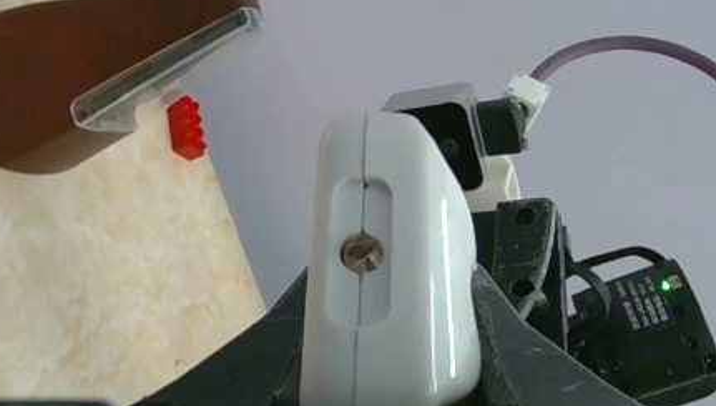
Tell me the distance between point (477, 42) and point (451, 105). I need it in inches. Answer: 20.5 in
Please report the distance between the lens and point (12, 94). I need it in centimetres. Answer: 49.8 cm
